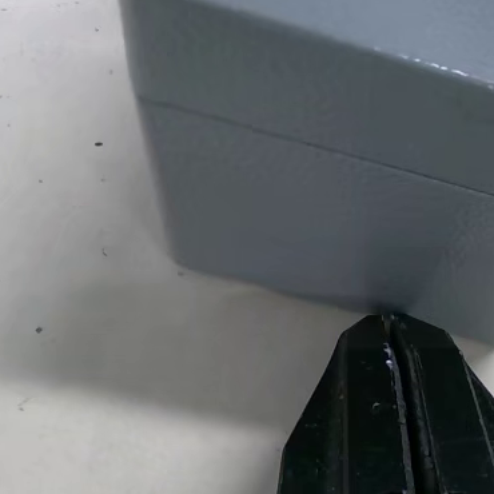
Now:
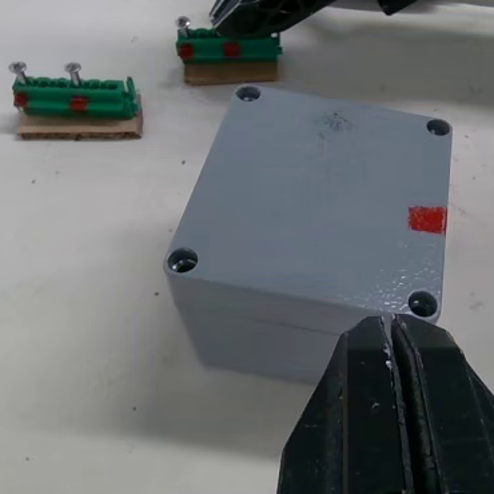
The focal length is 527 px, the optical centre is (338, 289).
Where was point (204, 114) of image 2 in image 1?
out of view
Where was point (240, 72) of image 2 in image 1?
out of view
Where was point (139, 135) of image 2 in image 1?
out of view
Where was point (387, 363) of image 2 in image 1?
on the gripper
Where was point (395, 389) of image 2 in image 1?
on the gripper
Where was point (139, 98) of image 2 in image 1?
out of view
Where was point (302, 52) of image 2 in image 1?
out of view
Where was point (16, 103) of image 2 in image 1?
out of view
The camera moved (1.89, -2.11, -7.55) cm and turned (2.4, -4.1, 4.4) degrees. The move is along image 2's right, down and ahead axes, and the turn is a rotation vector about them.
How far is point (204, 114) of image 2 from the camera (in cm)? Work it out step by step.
Same point in image 1: out of view, so can't triangulate
Depth ≈ 23.6 cm
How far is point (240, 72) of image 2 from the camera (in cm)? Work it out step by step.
Same point in image 1: out of view, so can't triangulate
Depth ≈ 24.9 cm
